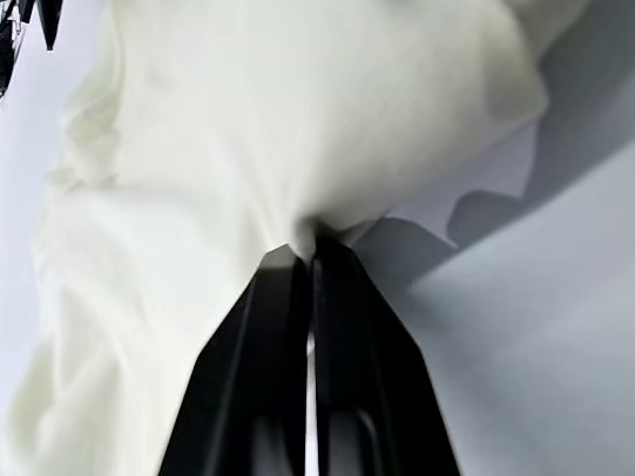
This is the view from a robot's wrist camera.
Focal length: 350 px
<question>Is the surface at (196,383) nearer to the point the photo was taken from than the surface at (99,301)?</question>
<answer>yes</answer>
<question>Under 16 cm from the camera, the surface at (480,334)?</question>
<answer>yes</answer>
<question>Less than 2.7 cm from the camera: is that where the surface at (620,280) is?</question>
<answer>no</answer>
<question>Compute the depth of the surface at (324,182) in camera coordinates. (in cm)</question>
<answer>From the viewpoint of this photo, the surface at (324,182) is 7.5 cm away.</answer>
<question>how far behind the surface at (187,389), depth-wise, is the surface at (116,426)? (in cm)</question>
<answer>The range offset of the surface at (116,426) beyond the surface at (187,389) is 10.1 cm.</answer>
